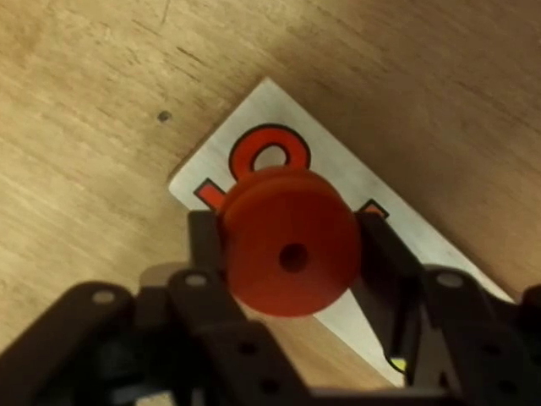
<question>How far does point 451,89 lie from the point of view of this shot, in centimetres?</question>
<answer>Roughly 22.3 cm</answer>
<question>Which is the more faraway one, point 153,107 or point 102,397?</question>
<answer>Point 153,107</answer>
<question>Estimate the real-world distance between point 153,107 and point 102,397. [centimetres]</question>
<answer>Roughly 12.6 cm</answer>
